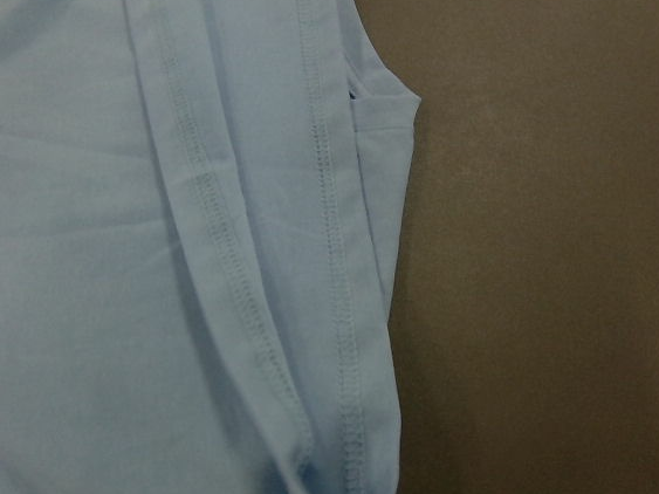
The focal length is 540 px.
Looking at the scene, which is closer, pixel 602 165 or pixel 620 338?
pixel 620 338

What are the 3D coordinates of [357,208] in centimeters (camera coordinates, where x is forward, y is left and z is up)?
(23.6, -1.2, 1.7)

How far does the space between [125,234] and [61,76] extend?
0.325 ft

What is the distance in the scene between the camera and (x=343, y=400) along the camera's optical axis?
0.628 feet

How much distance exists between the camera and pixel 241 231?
0.750ft

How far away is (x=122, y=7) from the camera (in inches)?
11.38

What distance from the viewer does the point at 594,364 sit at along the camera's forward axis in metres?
0.207

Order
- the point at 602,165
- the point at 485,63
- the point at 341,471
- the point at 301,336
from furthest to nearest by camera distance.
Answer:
the point at 485,63 > the point at 602,165 > the point at 301,336 > the point at 341,471

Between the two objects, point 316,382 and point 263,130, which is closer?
point 316,382

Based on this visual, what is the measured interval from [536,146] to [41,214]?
0.223 metres

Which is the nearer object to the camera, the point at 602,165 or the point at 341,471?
the point at 341,471

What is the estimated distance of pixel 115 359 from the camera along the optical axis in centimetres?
20.4

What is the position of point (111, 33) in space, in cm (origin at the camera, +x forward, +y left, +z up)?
(28.0, 11.3, 11.1)

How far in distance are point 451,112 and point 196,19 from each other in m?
0.142

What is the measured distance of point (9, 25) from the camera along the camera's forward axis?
0.923 feet

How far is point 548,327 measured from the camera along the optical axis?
0.213 m

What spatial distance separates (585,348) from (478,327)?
41 mm

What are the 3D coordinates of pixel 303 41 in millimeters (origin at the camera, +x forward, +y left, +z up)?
(276, 13, 105)

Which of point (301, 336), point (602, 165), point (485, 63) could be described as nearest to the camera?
point (301, 336)

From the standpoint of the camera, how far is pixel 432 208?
23.7 centimetres

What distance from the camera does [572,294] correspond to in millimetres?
220

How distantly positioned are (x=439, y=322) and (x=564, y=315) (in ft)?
0.164

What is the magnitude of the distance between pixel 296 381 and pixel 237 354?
0.080 feet
